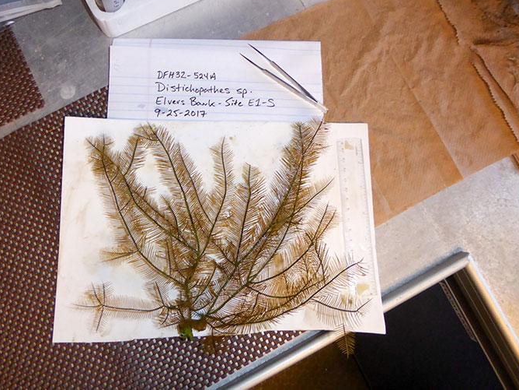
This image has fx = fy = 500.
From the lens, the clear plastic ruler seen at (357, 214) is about 497 mm away.
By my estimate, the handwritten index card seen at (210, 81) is 511 mm from the camera.
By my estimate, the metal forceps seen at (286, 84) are 506 mm from the camera.
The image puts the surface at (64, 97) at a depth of 504 mm.
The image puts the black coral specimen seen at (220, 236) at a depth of 472 mm.
